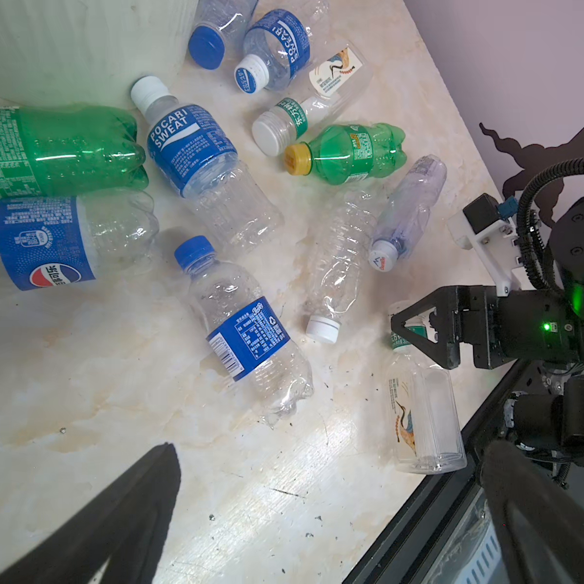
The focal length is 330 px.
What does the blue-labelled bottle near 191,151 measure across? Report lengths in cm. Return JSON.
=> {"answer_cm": 5.9}
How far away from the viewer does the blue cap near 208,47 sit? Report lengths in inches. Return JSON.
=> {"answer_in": 12.8}
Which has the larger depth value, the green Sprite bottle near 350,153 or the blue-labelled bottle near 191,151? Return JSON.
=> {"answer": "green Sprite bottle"}
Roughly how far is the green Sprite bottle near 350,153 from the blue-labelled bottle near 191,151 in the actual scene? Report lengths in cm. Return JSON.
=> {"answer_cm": 16.5}
